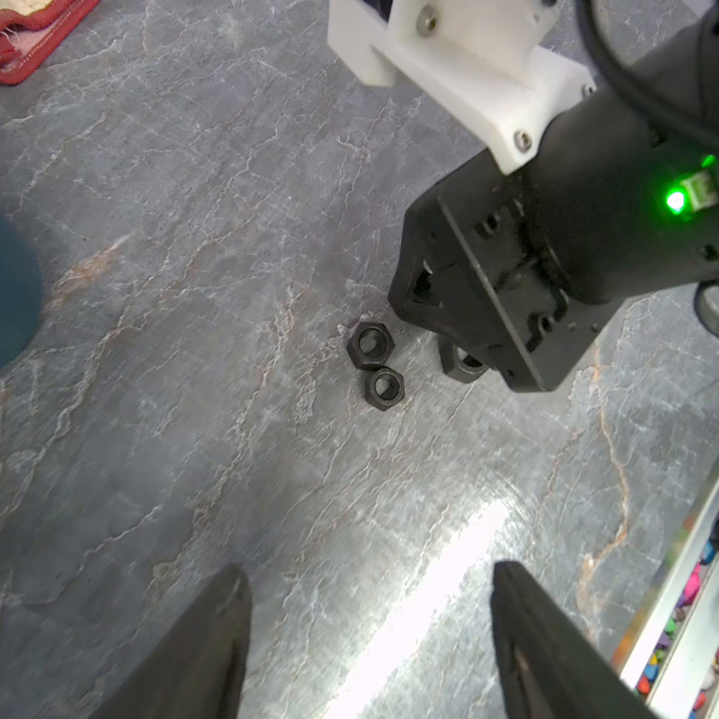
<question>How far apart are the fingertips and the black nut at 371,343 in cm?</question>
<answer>12.5 centimetres</answer>
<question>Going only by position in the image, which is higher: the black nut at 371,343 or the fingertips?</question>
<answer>the black nut at 371,343</answer>
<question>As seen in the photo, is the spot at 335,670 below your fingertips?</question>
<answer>yes</answer>
